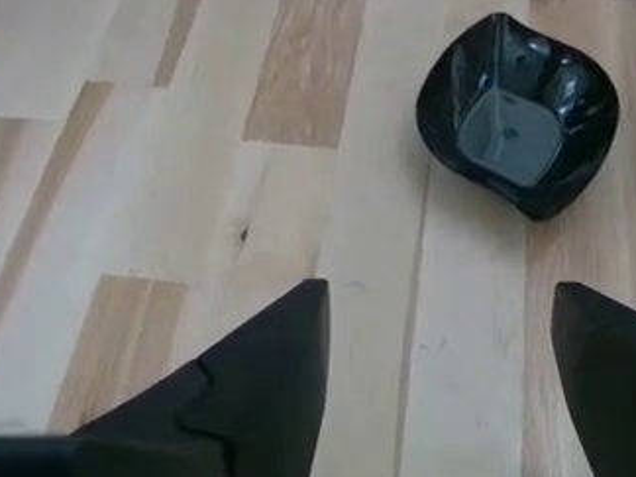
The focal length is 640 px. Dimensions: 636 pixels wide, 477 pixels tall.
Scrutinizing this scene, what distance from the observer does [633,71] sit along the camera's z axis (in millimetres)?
302

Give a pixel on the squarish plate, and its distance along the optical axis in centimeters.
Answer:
(517, 114), 29.1 centimeters

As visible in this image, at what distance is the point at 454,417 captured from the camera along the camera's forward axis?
0.241 meters

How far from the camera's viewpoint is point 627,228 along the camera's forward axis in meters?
0.266

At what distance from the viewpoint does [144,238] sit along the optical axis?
0.289m

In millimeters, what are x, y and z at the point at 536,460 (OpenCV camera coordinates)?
(80, 81, 232)

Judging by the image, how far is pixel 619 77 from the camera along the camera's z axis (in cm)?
30.1

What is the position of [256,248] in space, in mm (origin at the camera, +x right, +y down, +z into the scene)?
(-26, 4, 281)

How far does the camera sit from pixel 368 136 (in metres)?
0.301

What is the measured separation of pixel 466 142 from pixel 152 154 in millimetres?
147

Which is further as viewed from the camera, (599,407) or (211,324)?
(211,324)

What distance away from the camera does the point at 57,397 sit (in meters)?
0.262

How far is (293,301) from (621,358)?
0.155ft

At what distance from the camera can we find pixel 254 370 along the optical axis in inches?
2.93

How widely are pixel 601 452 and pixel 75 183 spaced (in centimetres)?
27.1

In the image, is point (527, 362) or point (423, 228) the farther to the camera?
point (423, 228)

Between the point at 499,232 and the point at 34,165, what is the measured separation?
217 millimetres

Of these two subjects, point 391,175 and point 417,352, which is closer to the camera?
point 417,352
